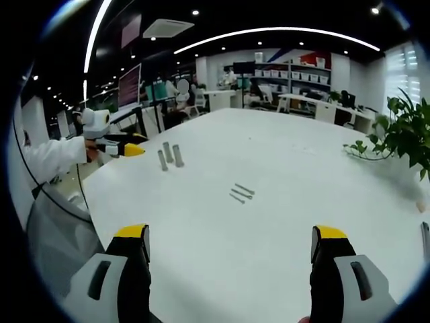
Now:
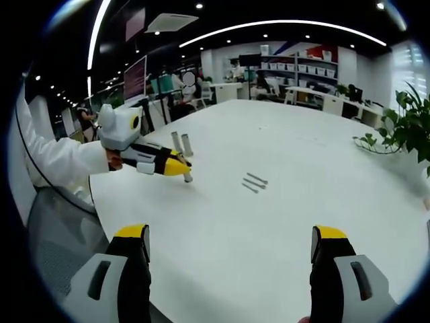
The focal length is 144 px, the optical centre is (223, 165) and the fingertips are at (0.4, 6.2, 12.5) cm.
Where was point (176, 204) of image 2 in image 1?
[166, 212]
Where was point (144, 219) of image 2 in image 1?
[141, 221]
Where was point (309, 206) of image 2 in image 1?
[297, 215]
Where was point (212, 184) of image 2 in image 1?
[201, 194]
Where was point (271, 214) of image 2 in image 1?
[258, 223]
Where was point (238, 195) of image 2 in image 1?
[226, 206]
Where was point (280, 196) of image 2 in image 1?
[267, 206]
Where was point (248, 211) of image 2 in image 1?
[235, 221]
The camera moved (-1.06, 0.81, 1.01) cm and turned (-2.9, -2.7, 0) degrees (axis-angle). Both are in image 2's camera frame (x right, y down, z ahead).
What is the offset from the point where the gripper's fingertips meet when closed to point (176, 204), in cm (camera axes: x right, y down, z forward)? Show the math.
Same point in image 1: (166, 212)
Lens distortion: small
Without the rotation = (166, 212) rotated by (2.9, 2.7, 0) degrees = (174, 203)
Disparity in x = 174 - 176 = -2 px, too small to triangulate
Depth by eye ~ 26.1 cm
Right of the camera ~ -9.2 cm
Down from the camera ~ 7.6 cm
Offset = (right, down, depth) - fingertips = (-9.2, 7.6, 26.1) - (0.4, 6.2, 12.5) = (-9.6, 1.4, 13.6) cm
Would the fingertips close on that exact spot? no
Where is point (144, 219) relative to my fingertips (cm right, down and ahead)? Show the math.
Same point in image 1: (141, 221)
Lens distortion: too large to triangulate
Depth by eye ~ 23.2 cm
Right of the camera ~ -15.2 cm
Down from the camera ~ 10.3 cm
Offset = (right, down, depth) - fingertips = (-15.2, 10.3, 23.2) - (0.4, 6.2, 12.5) = (-15.6, 4.1, 10.7) cm
Would the fingertips close on that exact spot? no
